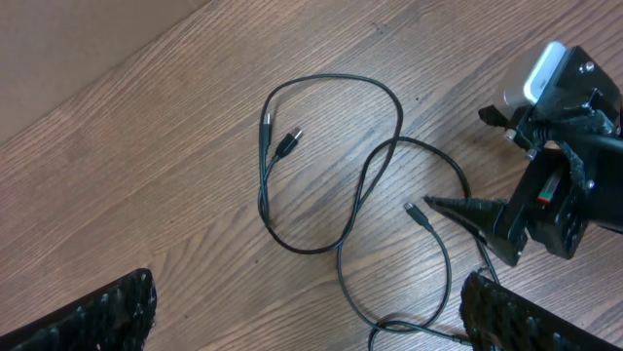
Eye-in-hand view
<question>How far does the hand have to reach forward to get level with the small plug at (288, 142), in cm? Digits only.</question>
<answer>28.4</answer>
<question>Could you work out how far sideways the hand needs to shift to line up with the small plug at (288, 142), in cm? Digits only. Positive means left.</question>
<answer>2.8</answer>
